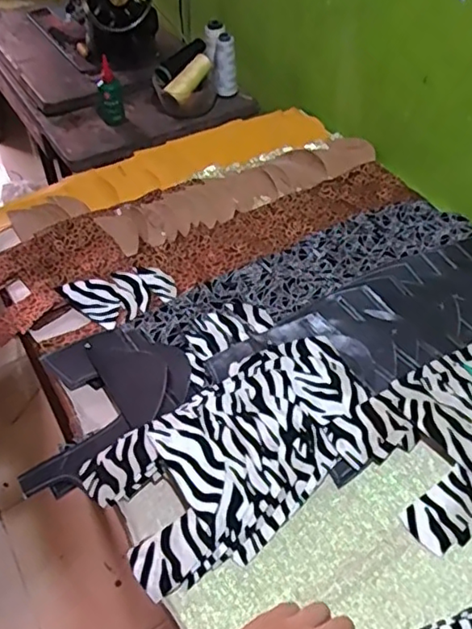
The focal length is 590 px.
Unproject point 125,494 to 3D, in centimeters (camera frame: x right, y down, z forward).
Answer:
(-11.0, 17.9, 59.5)

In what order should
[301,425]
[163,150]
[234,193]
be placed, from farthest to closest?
1. [163,150]
2. [234,193]
3. [301,425]

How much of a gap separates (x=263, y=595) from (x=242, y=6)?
1048 mm

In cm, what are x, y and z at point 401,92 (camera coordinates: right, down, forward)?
(25.1, -33.8, 88.9)

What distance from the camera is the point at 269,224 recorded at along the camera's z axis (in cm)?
87.1

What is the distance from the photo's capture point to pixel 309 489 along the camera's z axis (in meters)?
0.595

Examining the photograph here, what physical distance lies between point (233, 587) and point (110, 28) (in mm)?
1018

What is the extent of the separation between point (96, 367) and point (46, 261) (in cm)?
21.3

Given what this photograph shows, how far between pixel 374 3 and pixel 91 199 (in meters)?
0.520

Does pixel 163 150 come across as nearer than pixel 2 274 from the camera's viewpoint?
No

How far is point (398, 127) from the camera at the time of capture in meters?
0.916

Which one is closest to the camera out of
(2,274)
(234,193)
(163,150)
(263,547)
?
(263,547)

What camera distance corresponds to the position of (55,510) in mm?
1399

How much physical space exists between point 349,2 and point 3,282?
68.1cm

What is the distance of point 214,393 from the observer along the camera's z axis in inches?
25.76

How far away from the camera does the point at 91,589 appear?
1264 millimetres

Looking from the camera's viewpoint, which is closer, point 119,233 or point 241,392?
point 241,392

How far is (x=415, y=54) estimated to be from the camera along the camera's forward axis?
83.4 cm

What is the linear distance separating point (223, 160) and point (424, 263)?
0.425 meters

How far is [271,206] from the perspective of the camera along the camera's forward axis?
891 millimetres

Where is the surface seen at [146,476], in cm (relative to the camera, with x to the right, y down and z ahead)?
(-9.0, 16.2, 60.0)

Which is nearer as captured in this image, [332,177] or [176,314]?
[176,314]

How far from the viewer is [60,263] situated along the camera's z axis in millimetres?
825
